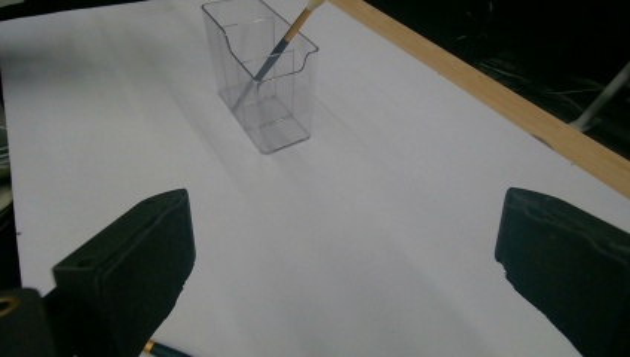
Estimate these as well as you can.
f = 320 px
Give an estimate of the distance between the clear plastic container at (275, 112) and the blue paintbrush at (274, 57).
2.1 inches
